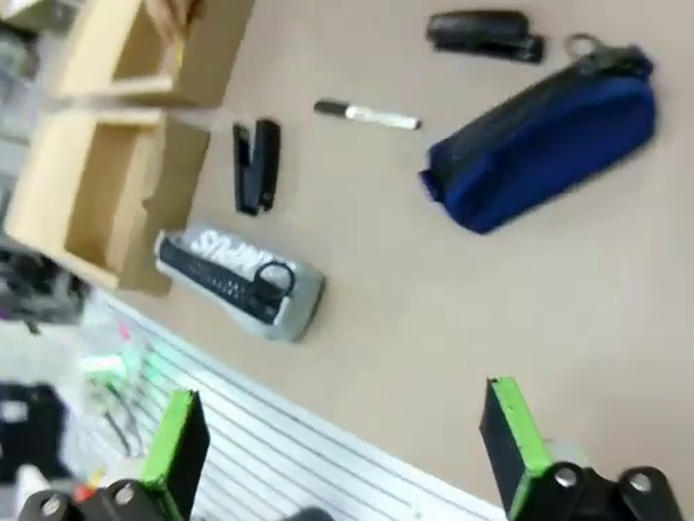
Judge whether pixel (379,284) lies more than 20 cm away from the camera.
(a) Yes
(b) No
(a)

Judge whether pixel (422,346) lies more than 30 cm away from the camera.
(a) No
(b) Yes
(b)

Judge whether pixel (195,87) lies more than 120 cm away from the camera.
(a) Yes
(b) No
(b)

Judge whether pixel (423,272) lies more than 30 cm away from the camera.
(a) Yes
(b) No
(a)

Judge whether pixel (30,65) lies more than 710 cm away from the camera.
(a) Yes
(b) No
(b)

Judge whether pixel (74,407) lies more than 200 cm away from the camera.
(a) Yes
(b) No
(b)

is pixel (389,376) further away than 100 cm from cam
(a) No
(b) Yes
(a)

